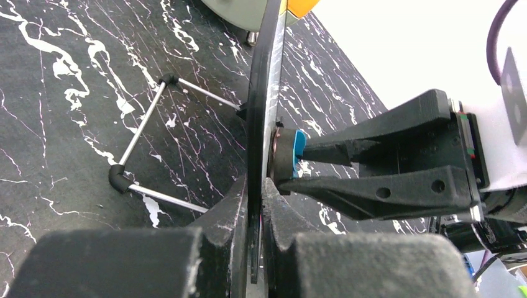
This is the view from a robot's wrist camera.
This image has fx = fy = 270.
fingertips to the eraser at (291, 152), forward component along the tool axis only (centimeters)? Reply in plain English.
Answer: The axial distance from the jaws to the eraser at (291, 152) is 4.2 cm.
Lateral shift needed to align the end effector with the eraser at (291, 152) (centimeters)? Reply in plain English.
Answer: The arm's lateral step to align the jaws with the eraser at (291, 152) is 2.5 cm to the right.
